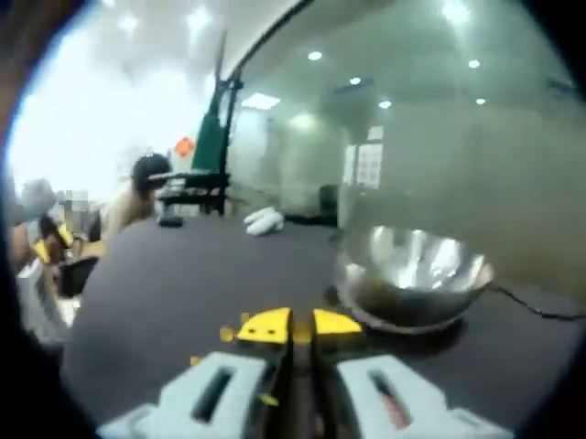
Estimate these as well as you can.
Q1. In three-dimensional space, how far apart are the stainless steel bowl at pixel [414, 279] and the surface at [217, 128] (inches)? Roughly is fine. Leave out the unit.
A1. 37

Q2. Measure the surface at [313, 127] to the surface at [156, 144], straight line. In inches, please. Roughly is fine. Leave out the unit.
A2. 156

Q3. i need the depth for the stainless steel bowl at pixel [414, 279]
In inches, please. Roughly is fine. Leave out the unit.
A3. 9

